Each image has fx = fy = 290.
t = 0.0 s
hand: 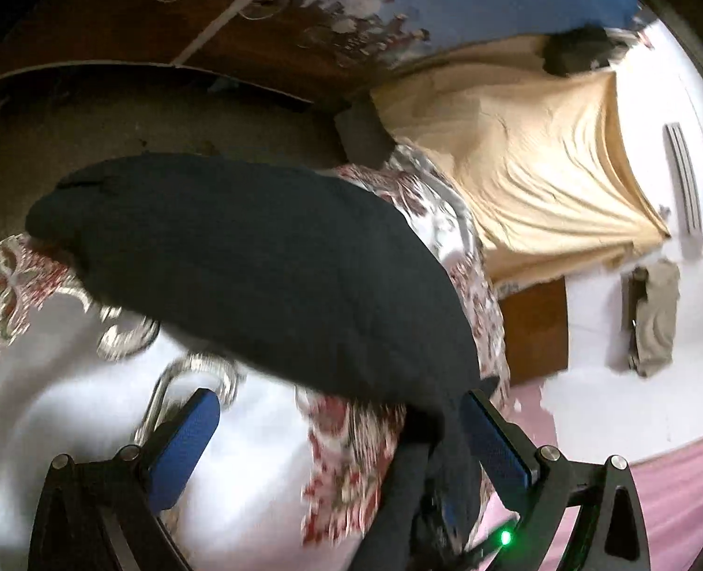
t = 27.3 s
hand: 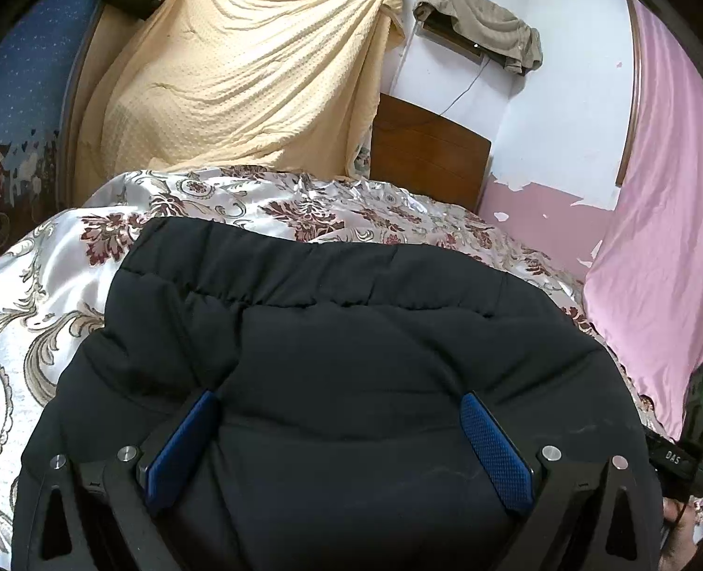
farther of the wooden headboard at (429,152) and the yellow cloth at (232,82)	wooden headboard
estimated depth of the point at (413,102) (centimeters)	131.0
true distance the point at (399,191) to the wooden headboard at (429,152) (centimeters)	40.0
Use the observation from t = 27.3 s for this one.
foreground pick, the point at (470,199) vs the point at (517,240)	point at (517,240)
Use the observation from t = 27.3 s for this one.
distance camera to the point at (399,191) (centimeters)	120.1
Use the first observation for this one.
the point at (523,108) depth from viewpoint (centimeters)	90.2
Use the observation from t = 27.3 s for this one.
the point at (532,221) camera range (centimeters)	117.8
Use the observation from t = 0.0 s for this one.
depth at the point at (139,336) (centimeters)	7.8
